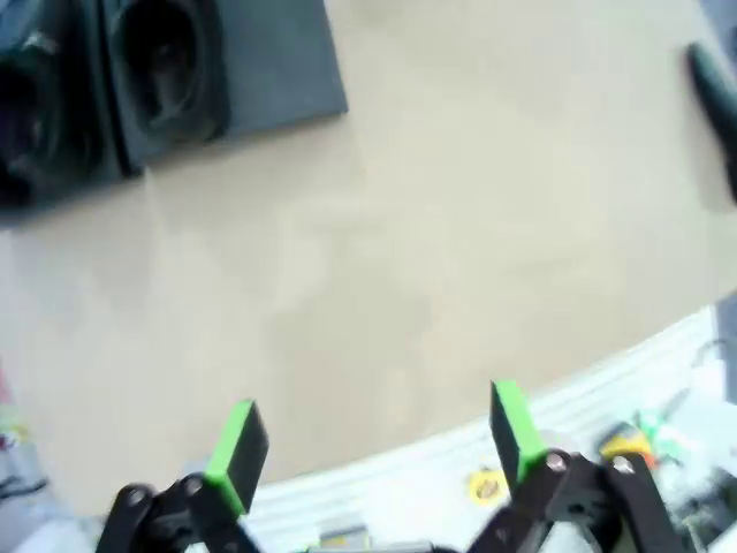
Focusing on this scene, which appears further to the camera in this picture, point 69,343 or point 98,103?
point 69,343

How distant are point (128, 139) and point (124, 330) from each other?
7.98 inches

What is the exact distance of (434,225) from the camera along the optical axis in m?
0.431

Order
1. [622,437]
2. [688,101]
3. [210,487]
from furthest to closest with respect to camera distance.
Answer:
[622,437] > [688,101] > [210,487]

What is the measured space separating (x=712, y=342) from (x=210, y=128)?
91.4 centimetres

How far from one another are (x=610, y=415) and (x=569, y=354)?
0.283 meters

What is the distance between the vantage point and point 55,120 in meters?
0.247

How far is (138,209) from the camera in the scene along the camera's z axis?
398mm

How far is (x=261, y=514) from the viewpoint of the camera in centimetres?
56.9

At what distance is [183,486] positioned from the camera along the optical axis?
95 mm

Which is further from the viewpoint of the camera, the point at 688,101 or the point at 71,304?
the point at 688,101

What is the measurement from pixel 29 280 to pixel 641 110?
815mm

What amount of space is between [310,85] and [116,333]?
1.077 ft

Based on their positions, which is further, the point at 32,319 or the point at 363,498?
the point at 363,498

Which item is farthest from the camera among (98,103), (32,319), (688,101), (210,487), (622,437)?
(622,437)

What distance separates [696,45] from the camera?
0.436m

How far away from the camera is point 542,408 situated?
60.5cm

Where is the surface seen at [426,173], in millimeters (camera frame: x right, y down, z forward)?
(59, -116, 427)

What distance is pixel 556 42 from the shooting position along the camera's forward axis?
0.433 m

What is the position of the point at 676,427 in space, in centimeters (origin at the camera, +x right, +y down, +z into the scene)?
(55.6, 26.2, 58.4)

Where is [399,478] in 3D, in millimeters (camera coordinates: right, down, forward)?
(43, 296, 589)

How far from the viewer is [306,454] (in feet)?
1.410

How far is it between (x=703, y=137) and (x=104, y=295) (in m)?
0.834
